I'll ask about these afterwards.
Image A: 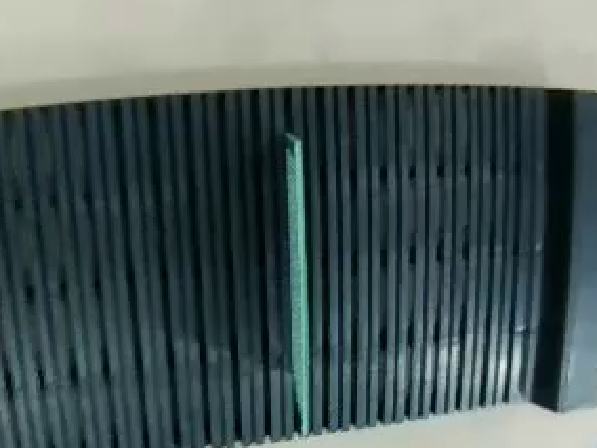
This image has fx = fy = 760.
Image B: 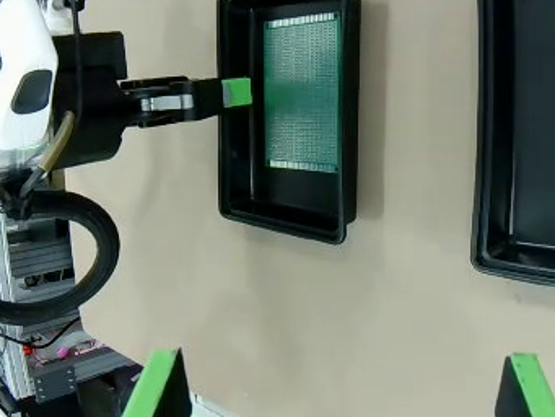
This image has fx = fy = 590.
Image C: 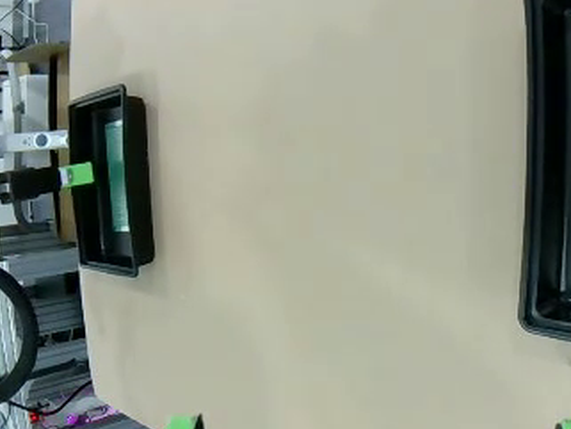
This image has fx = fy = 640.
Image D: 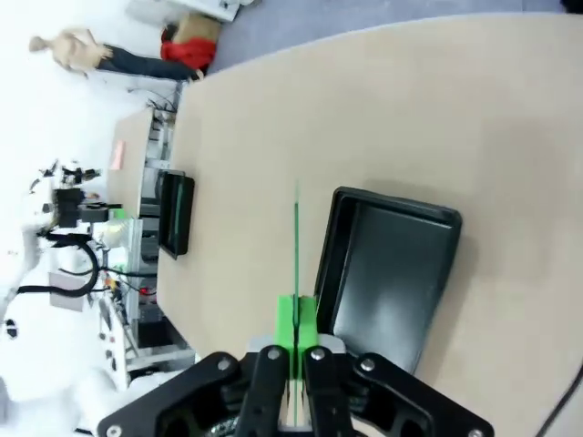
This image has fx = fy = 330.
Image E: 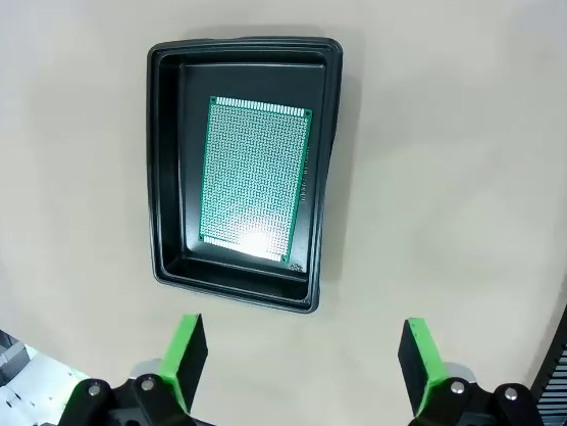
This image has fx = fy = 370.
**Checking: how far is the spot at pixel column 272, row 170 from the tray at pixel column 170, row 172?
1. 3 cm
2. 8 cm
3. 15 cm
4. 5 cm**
2

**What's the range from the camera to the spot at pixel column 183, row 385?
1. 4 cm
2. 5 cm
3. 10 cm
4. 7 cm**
3

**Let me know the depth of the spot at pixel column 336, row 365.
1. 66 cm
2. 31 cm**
2

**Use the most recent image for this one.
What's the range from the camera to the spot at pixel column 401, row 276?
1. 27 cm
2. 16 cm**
1

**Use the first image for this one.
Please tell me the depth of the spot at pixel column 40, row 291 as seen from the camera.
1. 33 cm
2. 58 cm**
1

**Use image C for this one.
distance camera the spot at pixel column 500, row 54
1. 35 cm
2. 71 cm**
1

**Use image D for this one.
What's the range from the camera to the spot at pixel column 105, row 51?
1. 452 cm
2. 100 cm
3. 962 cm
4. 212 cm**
4

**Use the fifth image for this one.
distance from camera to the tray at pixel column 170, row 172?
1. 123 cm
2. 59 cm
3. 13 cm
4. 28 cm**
4

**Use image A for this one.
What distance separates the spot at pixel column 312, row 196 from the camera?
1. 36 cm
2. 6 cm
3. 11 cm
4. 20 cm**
1

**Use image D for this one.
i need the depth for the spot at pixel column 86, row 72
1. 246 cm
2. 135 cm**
1

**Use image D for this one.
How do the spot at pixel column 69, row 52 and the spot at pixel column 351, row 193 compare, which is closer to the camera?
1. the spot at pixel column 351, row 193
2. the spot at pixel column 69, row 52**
1

